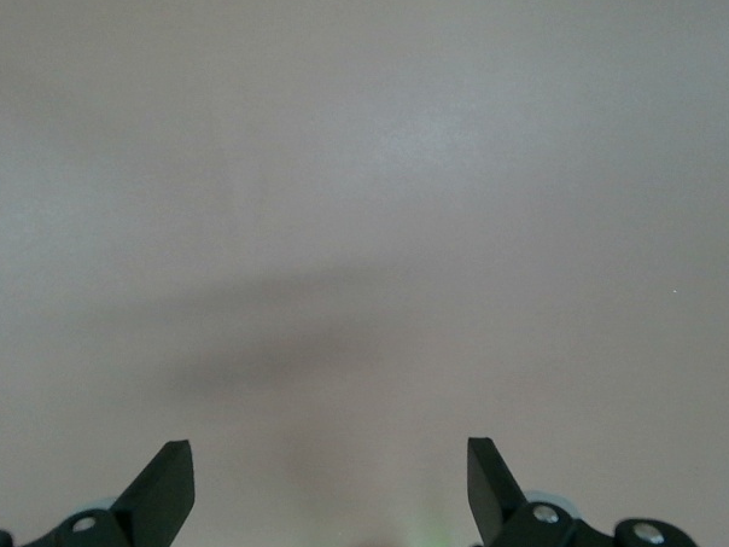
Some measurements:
does the spot at pixel (302, 122) exceed 30 centimeters in distance from the camera
(A) No
(B) Yes
(B)
Has the spot at pixel (209, 198) got more than 120 centimeters of space between it and the camera?
(A) No
(B) Yes
(A)
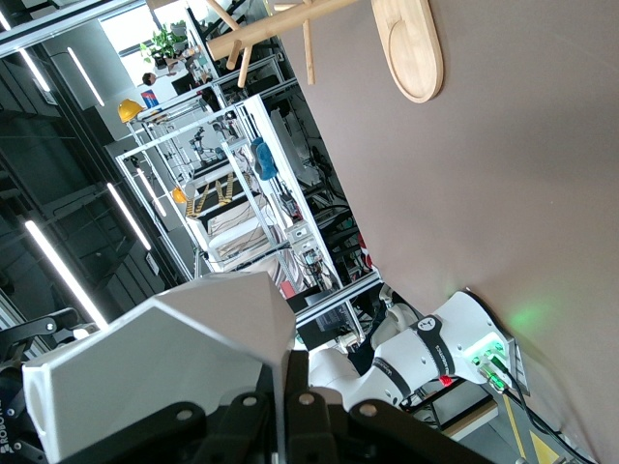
does the spot at pixel (427, 369) exceed 100 centimeters in distance from the camera
(A) No
(B) Yes
(A)
Has the spot at pixel (333, 83) got more than 50 centimeters of space between it and the camera?
(A) No
(B) Yes
(B)
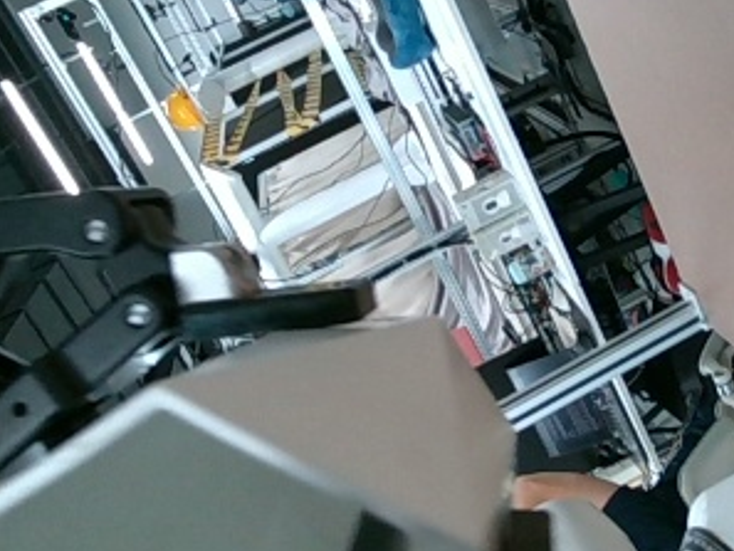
does the spot at pixel (154, 428) exceed 9 centimeters in distance from the camera
(A) No
(B) Yes
(B)
Has the spot at pixel (327, 433) got more than 23 centimeters of space between it and the camera?
(A) Yes
(B) No
(B)
